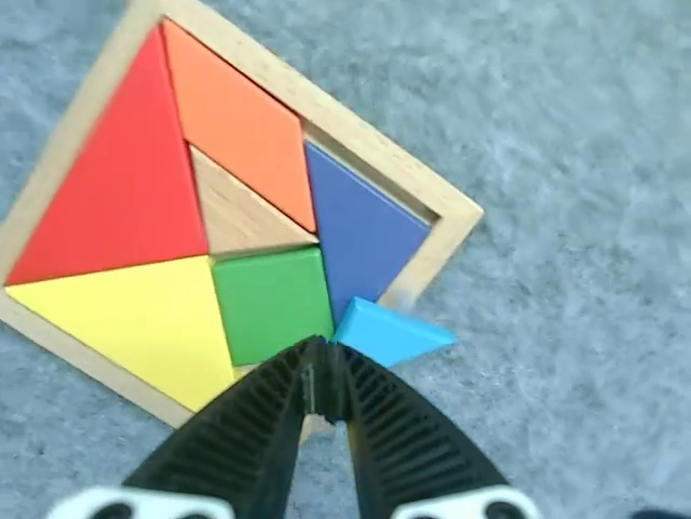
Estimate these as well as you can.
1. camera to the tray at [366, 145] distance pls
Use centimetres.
It's 15.0 cm away.
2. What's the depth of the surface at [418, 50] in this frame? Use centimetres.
I'd say 15.2 cm.
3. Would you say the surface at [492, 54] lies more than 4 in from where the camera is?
yes
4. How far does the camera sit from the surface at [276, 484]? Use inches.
I'd estimate 3.5 in.
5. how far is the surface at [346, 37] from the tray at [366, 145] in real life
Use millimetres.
34 mm
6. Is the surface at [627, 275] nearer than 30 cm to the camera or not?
yes
